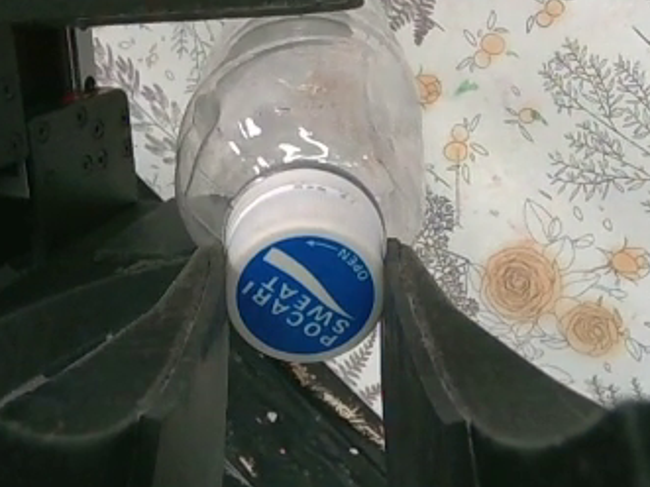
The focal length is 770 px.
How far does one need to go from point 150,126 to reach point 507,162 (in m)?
0.222

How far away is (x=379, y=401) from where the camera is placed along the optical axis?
0.439 metres

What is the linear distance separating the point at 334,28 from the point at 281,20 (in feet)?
0.047

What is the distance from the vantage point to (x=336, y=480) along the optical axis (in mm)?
456

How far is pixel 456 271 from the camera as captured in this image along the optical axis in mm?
421

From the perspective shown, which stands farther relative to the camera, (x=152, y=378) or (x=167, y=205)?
(x=167, y=205)

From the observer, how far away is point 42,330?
0.620ft

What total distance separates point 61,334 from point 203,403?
0.394 ft

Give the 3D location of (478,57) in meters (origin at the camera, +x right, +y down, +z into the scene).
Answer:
(0.083, -0.101, 0.411)

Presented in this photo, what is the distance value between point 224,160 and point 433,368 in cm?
9.1

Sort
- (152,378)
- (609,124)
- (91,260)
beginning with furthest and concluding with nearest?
(609,124) > (91,260) > (152,378)

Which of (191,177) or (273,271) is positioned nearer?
(273,271)

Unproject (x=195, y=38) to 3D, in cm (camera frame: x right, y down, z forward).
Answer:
(-8.0, -12.7, 46.8)

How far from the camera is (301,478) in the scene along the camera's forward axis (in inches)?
18.18

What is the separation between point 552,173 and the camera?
0.401 m

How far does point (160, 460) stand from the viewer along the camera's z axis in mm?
65

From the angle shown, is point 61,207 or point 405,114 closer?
point 405,114

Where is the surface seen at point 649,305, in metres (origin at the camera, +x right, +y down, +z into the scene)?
(0.162, 0.030, 0.390)

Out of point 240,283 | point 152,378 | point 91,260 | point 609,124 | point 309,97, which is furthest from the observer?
point 609,124

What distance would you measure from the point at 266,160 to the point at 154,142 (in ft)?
1.110

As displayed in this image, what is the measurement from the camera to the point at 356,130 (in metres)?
0.164

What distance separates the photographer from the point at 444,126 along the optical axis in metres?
0.419

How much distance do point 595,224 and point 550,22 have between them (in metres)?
0.108
